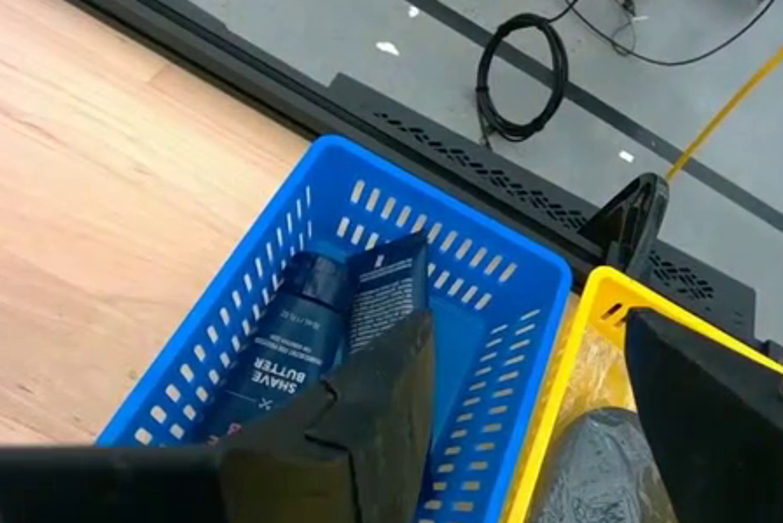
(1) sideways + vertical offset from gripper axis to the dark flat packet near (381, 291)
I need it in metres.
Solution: Left 0.049 metres; down 0.047 metres.
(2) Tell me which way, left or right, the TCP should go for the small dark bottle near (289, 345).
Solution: Left.
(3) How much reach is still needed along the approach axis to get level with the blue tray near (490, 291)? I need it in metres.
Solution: 0.129 metres.
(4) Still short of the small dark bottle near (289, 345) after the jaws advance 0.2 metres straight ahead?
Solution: No.
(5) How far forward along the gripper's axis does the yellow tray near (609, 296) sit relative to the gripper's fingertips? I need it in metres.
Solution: 0.120 metres.
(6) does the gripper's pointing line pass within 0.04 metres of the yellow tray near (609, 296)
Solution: No.
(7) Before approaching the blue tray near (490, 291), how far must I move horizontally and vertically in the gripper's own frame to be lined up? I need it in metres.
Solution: Left 0.005 metres; down 0.056 metres.
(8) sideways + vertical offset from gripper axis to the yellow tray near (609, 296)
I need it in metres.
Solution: Right 0.046 metres; down 0.054 metres.
